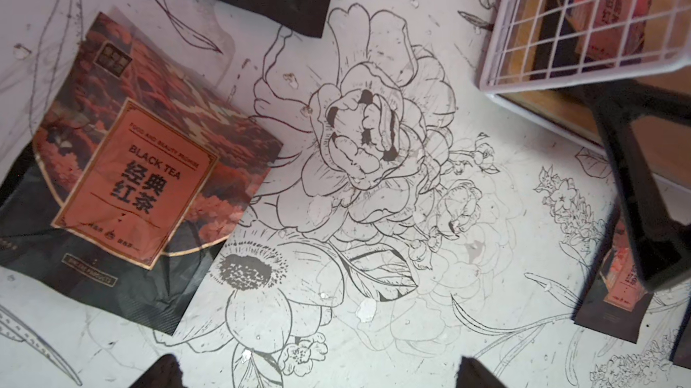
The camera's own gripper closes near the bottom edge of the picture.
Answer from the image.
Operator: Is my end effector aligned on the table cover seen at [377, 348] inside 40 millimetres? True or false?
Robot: false
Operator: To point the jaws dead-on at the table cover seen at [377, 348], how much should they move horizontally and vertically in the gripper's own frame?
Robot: right: 30 millimetres; down: 66 millimetres
